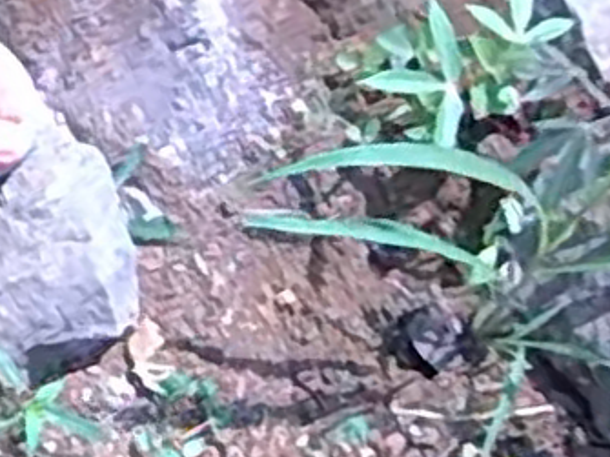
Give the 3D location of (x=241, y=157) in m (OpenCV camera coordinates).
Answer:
(-0.043, -0.047, 0.798)

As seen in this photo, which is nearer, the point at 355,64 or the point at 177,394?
the point at 177,394

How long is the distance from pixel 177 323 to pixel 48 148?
0.446ft

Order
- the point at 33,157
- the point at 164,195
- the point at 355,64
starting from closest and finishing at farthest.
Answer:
the point at 33,157, the point at 164,195, the point at 355,64

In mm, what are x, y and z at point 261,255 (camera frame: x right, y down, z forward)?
(-30, 18, 782)

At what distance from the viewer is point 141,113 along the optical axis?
0.776 meters

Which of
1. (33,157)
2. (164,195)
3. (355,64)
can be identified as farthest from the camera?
(355,64)

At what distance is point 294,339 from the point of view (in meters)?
0.764

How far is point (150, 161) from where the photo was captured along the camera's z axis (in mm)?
771

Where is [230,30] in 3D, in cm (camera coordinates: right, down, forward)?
(-5.2, -13.5, 81.5)

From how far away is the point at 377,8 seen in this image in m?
0.861

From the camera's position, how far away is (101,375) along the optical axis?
2.276ft

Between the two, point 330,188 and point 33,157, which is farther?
point 330,188

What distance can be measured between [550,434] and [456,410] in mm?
57

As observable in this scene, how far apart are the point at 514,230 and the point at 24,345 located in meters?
0.321

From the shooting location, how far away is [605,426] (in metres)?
0.739

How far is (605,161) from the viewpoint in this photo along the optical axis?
76.2 cm

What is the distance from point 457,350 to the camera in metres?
0.795

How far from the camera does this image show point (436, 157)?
0.598m

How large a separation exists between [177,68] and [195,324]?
0.572 ft

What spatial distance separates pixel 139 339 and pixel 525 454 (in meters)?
0.240

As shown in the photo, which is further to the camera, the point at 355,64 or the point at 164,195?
the point at 355,64

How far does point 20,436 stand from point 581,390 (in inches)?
13.27
